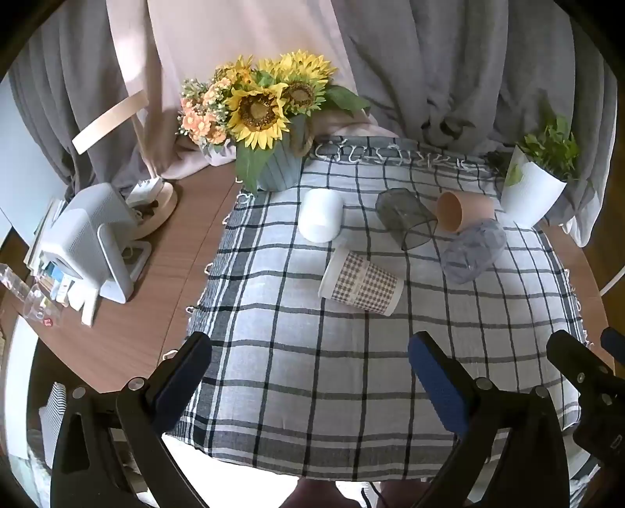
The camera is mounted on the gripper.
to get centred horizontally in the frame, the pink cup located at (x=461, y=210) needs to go left.
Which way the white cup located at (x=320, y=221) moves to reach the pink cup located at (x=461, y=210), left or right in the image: right.
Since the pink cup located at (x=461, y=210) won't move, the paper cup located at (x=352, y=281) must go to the right in the image to meet it.
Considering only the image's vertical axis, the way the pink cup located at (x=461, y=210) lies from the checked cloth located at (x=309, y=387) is up.
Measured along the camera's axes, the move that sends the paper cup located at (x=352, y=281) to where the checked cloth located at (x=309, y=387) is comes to 50 mm to the left, 127 mm down and 12 mm back.
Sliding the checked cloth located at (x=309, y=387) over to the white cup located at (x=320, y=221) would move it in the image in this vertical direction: up.
